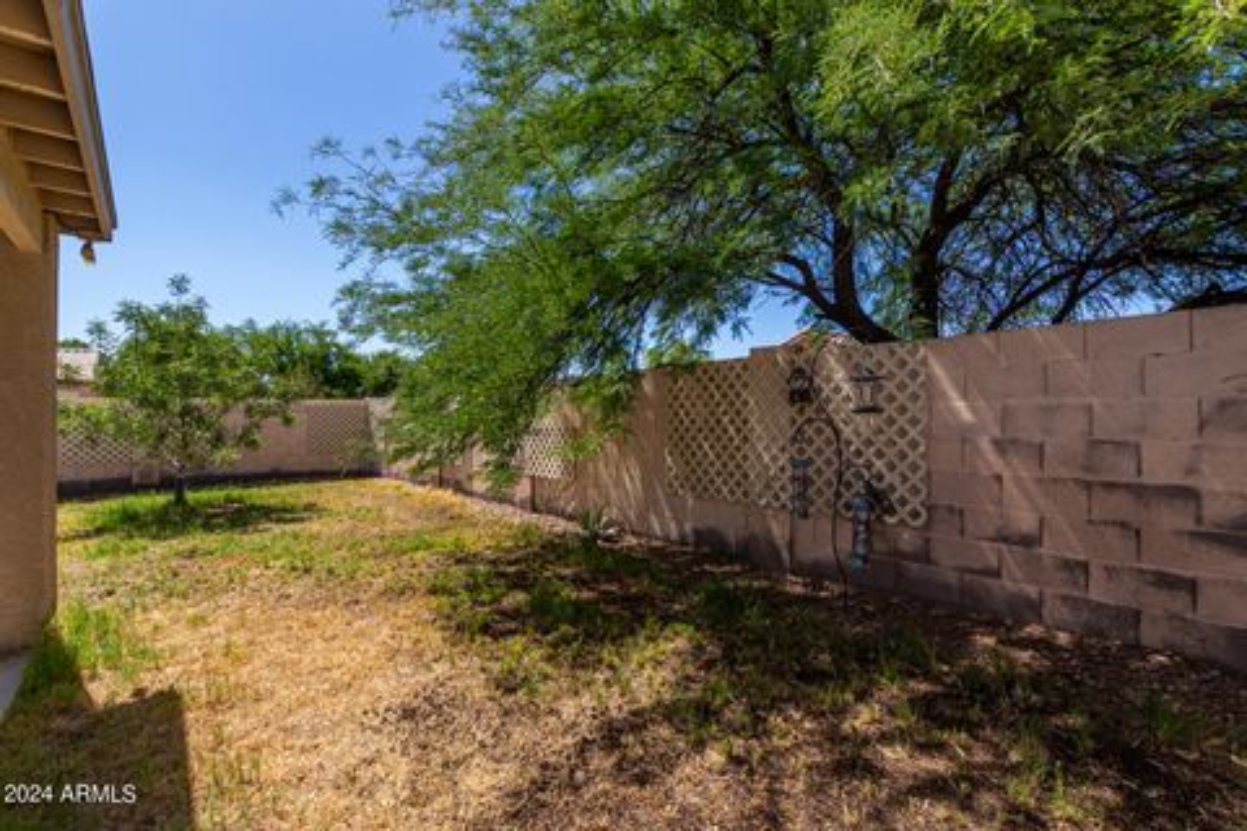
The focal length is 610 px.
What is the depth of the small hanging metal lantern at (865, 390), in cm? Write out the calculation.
Edge pixels: (867, 366), (867, 415)
Real size ≈ 34.5 cm
Size in pixels = 415 - 366 = 49 px
Depth = focal length · real size / size in pixels = 610 · 34.5 / 49 = 429.5 cm
